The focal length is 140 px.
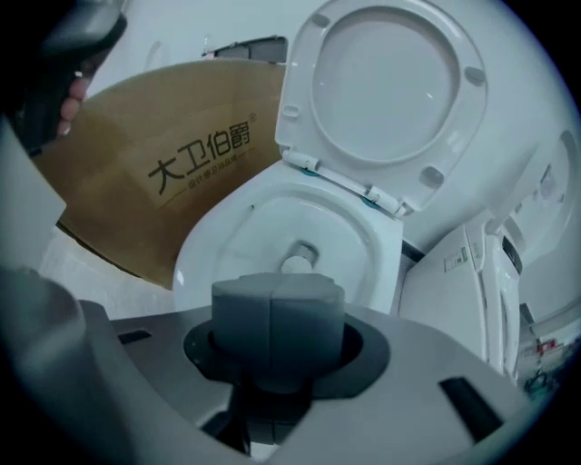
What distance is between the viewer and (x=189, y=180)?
32.1 cm

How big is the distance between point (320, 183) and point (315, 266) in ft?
0.76

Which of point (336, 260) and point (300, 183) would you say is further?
point (336, 260)

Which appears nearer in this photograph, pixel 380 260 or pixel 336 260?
pixel 380 260

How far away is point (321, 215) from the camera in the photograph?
36.3cm

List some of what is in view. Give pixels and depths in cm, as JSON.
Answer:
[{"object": "bowl", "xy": [226, 250], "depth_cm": 26.6}]

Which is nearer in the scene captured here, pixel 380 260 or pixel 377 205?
pixel 380 260

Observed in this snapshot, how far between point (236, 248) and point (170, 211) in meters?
0.24

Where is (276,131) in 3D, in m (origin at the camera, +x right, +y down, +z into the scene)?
(-0.032, -0.227, 0.272)

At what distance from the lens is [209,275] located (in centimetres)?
20.9

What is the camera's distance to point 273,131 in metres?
0.50

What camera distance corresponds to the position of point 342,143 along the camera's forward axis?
233 mm

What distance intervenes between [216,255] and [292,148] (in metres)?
0.28

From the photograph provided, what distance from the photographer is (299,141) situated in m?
0.27

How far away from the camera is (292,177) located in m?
0.32

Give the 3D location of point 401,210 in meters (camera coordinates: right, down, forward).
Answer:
(0.229, -0.042, 0.236)

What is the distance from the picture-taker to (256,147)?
473 millimetres

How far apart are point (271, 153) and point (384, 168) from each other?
50.4 centimetres
